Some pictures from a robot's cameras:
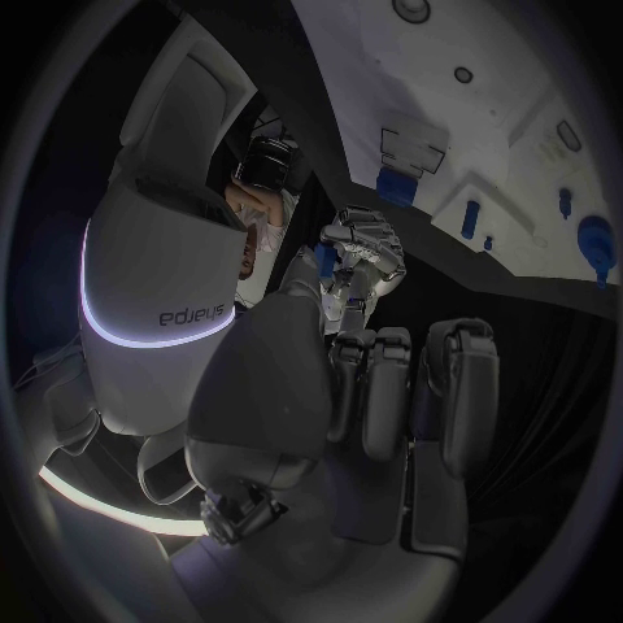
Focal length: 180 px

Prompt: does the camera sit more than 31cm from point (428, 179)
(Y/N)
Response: N

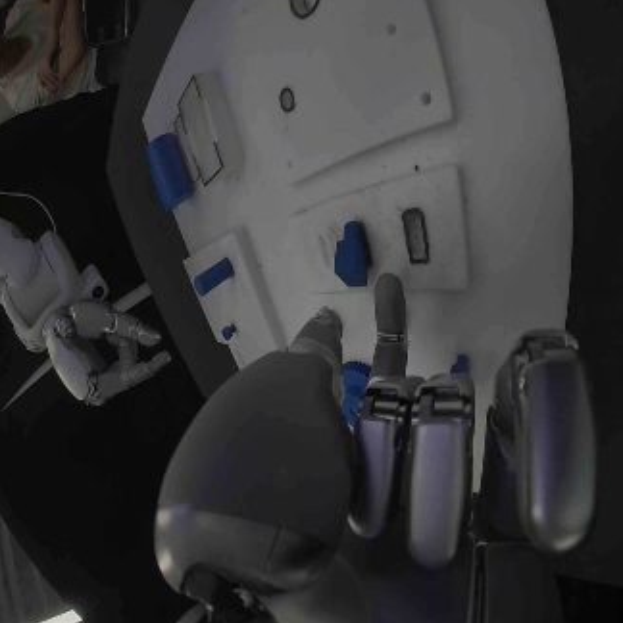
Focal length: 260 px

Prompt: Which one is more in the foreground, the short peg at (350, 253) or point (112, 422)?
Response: short peg at (350, 253)

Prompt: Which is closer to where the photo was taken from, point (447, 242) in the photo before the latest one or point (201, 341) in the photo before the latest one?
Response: point (201, 341) in the photo before the latest one

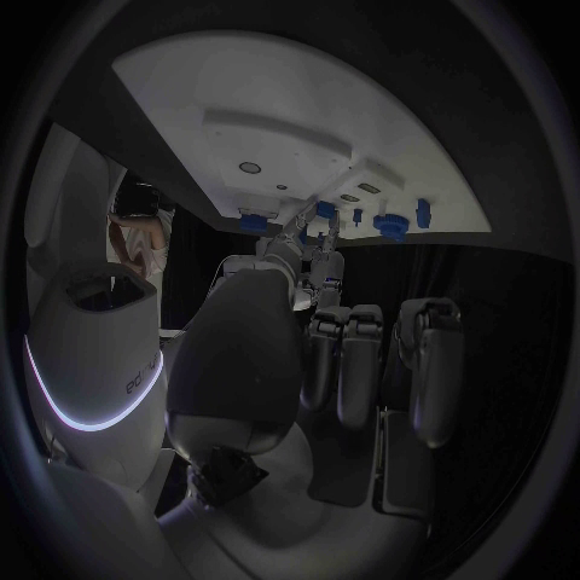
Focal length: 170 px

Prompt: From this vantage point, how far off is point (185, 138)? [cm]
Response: 9.7

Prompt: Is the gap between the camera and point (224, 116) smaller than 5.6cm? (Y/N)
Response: N

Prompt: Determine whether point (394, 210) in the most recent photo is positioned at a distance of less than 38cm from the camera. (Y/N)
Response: Y

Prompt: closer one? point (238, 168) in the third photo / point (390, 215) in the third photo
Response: point (238, 168) in the third photo

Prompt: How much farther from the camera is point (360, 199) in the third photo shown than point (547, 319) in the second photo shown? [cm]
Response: 7.7

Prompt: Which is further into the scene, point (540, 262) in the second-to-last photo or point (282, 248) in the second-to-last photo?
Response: point (282, 248) in the second-to-last photo

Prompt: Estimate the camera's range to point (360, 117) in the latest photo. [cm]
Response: 7.4

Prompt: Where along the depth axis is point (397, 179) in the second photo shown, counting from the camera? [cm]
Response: 12.0

